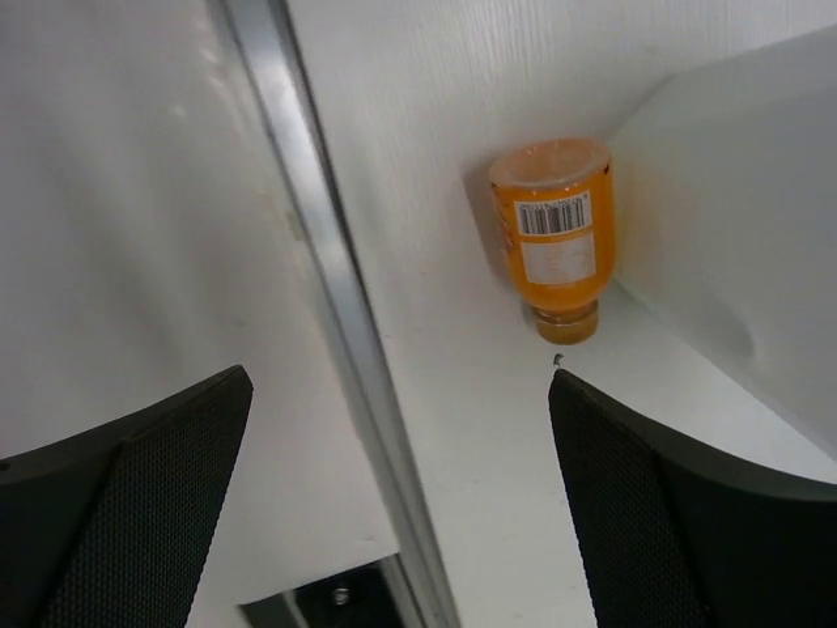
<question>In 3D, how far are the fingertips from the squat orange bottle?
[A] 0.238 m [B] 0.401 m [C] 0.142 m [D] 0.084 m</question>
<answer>[C]</answer>
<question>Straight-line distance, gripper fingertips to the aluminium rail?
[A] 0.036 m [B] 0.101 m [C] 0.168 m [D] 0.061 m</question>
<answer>[C]</answer>
